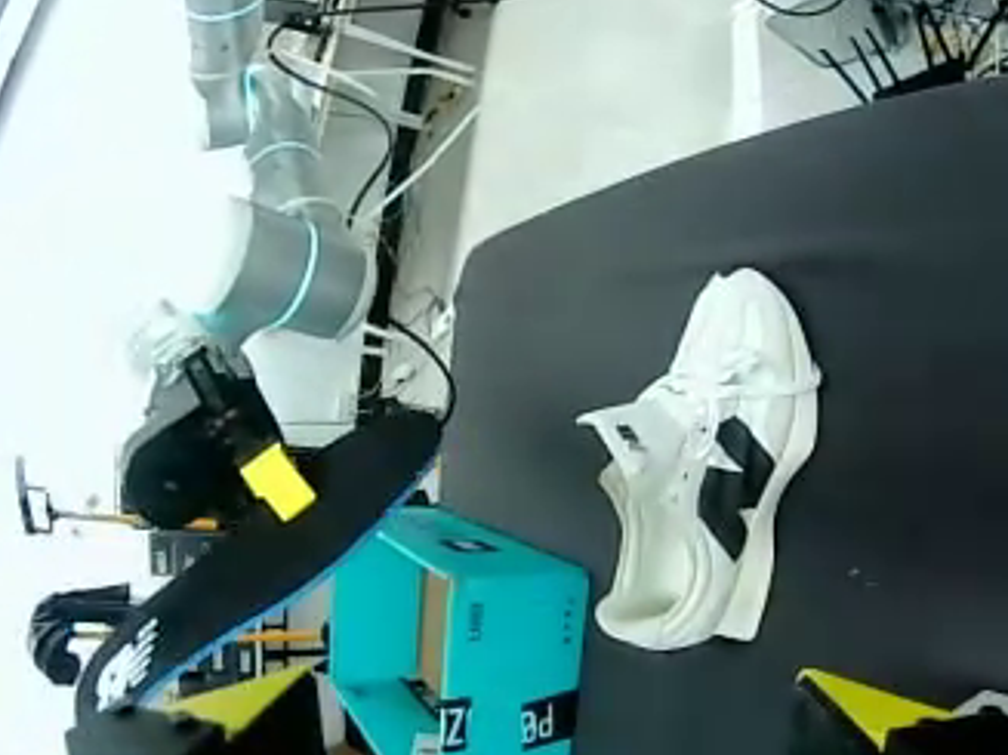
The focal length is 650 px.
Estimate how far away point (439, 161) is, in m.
3.08
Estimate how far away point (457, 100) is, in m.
2.96
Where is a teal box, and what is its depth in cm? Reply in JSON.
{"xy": [454, 630], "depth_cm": 56.8}
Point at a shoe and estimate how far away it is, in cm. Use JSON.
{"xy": [713, 439], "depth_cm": 42.9}
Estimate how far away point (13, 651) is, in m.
2.46
